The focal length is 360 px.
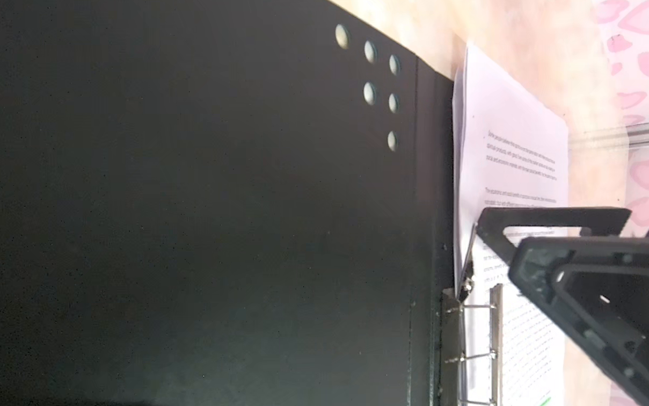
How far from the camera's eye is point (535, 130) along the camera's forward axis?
276 mm

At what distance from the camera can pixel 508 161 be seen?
23.4 cm

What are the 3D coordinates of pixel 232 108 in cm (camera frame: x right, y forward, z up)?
(-2.5, 10.9, 2.4)

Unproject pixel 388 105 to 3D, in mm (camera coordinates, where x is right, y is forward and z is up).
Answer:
(28, 154, 38)

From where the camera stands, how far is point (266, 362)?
11.1 centimetres

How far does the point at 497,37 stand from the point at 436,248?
0.482 ft

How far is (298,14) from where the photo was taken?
12.6 cm

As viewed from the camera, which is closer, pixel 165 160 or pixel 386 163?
pixel 165 160

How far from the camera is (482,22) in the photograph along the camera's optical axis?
22.0 centimetres

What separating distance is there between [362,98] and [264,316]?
85 mm

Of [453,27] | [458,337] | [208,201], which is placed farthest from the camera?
[453,27]

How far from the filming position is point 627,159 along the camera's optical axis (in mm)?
638

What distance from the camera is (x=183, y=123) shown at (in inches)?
3.92

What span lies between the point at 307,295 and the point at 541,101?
10.94 inches

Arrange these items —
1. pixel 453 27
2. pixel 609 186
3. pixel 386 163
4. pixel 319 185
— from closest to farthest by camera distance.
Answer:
pixel 319 185, pixel 386 163, pixel 453 27, pixel 609 186

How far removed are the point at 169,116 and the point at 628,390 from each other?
0.15 metres

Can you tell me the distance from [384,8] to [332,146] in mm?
66

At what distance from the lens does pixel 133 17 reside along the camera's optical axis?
3.71 inches

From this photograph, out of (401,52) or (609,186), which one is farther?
(609,186)

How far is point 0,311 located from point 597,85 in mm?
586

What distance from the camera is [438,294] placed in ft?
0.57

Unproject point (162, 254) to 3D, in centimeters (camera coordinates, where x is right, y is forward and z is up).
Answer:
(-3.9, 9.4, -1.3)
